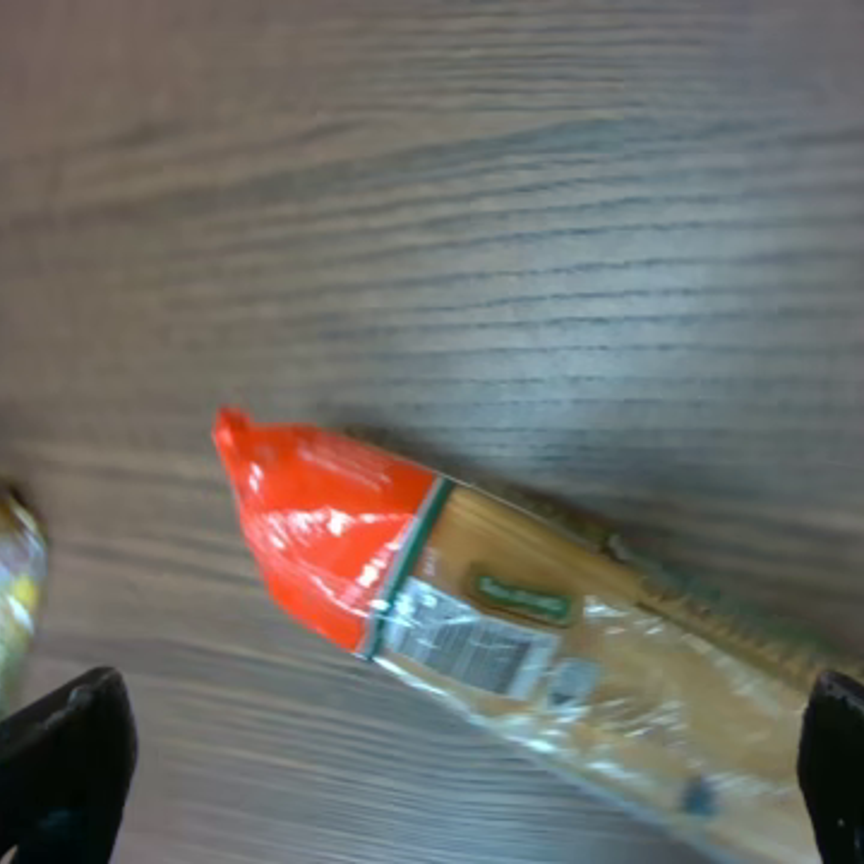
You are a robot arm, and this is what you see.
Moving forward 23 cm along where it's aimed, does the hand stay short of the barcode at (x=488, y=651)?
nope

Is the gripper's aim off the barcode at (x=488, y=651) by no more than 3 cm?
nope

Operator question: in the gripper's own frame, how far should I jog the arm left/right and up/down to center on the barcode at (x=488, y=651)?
0.6 cm right and 7.1 cm down

